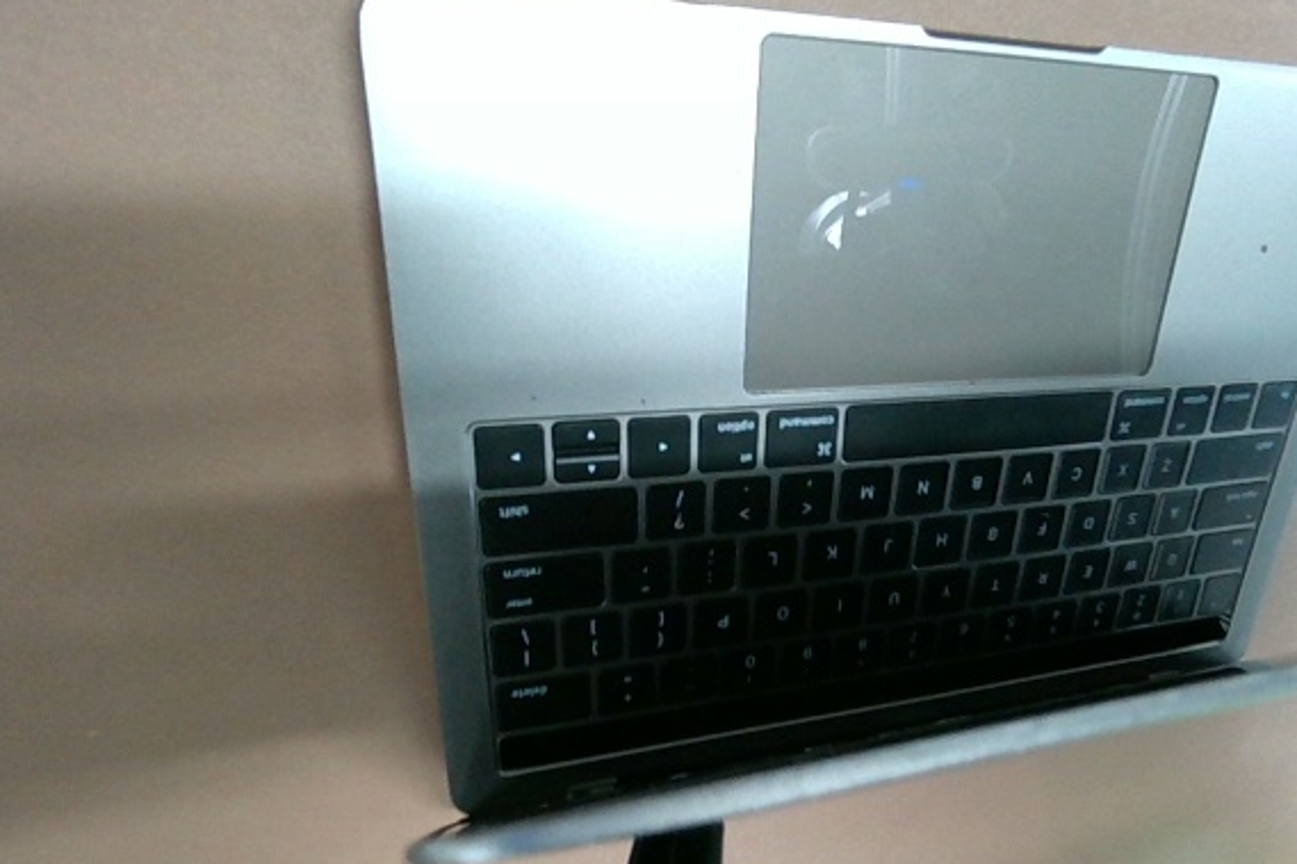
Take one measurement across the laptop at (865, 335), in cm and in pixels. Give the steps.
True span ≈ 19.7 cm
Endpoints: (818, 791), (897, 25)
Span in the image = √((897 − 818)² + (791 − 25)²) = 770 px
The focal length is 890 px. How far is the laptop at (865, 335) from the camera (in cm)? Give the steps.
Distance = focal length × true span ÷ span in the image = 890 × 19.7 ÷ 770 = 22.8 cm
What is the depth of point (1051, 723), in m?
0.291
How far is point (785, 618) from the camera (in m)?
0.265
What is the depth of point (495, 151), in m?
0.187
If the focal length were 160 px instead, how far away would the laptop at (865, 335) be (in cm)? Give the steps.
Distance = focal length × true span ÷ span in the image = 160 × 19.7 ÷ 770 = 4.1 cm
